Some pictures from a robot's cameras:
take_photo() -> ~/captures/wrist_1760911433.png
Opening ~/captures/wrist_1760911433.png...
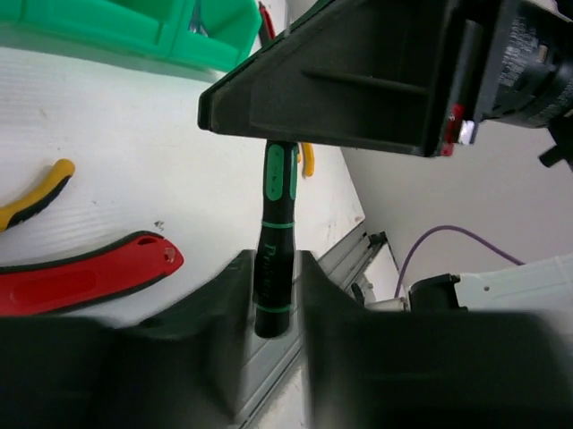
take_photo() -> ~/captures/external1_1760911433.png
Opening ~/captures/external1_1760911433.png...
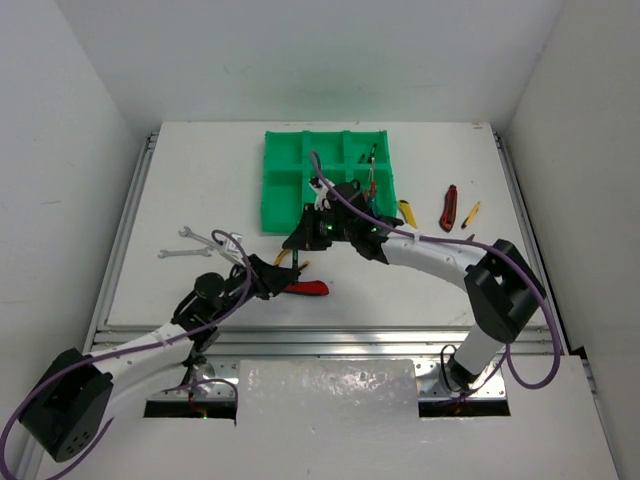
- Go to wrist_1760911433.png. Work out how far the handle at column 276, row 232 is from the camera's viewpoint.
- 12.8 cm
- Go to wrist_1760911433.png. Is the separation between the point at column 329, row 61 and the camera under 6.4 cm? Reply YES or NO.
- NO
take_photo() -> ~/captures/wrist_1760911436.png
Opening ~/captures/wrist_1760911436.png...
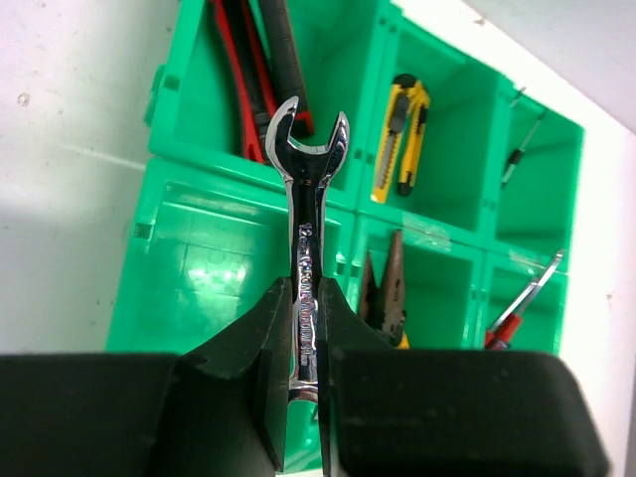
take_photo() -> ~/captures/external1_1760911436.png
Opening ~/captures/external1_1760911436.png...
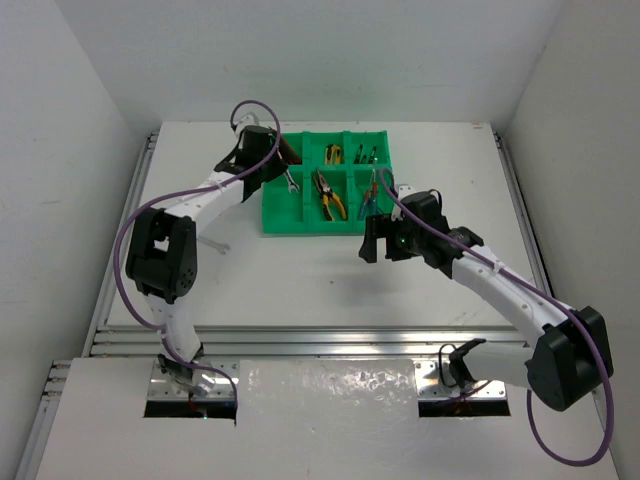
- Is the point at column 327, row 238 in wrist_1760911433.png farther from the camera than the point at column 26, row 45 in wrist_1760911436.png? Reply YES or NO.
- YES
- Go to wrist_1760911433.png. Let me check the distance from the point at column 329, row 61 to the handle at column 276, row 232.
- 6.3 cm
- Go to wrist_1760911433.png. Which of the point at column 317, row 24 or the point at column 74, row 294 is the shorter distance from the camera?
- the point at column 317, row 24
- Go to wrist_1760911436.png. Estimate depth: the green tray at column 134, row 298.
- 17.6 cm
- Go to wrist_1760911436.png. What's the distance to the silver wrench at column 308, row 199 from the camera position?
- 13.3 cm
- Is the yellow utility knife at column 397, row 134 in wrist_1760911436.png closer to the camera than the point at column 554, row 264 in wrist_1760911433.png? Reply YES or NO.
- YES
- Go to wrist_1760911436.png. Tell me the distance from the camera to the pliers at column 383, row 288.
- 25.5 cm
